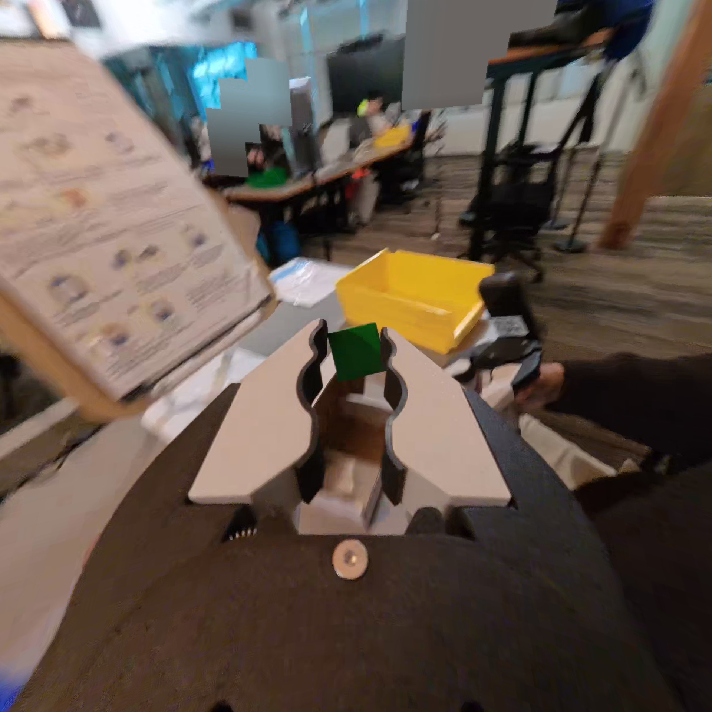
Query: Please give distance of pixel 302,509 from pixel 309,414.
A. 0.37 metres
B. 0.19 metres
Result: A
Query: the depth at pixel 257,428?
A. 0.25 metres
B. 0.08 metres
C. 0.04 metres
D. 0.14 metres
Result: B
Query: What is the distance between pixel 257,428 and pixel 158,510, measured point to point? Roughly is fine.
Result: 0.03 metres
